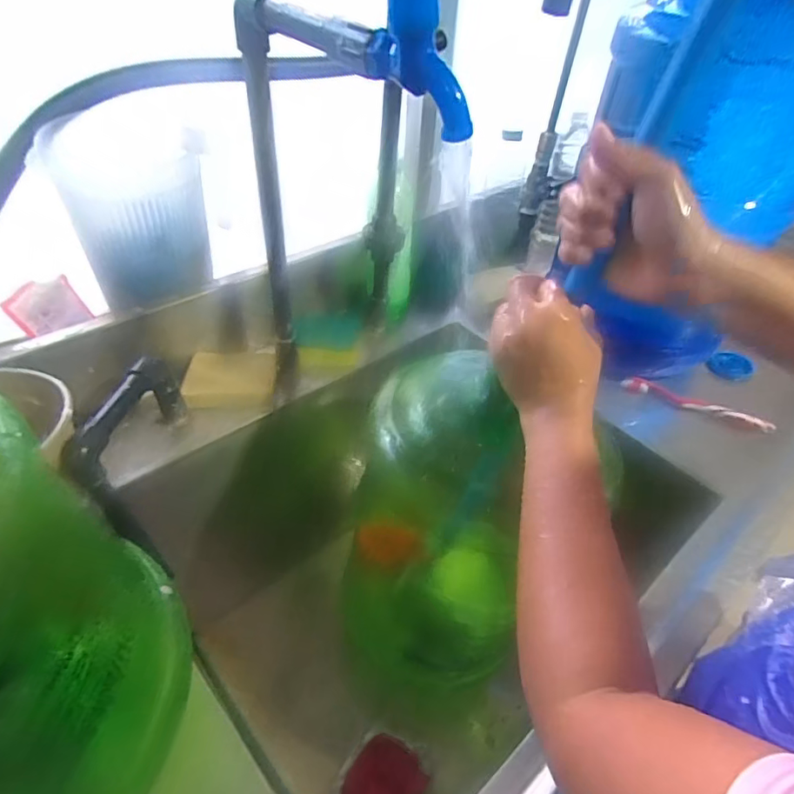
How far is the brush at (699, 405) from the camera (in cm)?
65.3
